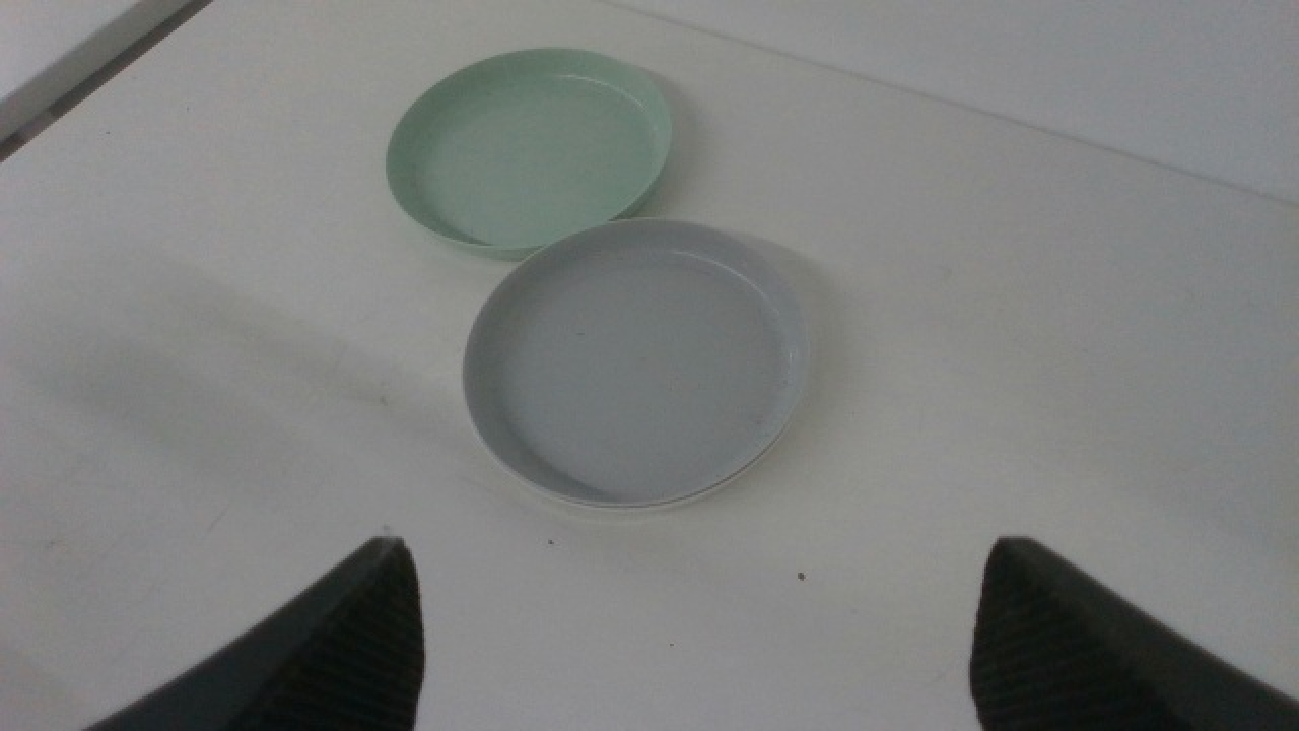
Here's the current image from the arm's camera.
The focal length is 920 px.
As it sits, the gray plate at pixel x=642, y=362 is 16 mm tall.
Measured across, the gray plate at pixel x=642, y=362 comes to 186 mm.
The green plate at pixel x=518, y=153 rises 17 mm from the table.
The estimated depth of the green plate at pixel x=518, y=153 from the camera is 603 mm.
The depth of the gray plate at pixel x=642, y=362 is 503 mm.
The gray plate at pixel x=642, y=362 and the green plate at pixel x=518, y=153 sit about 189 mm from each other.
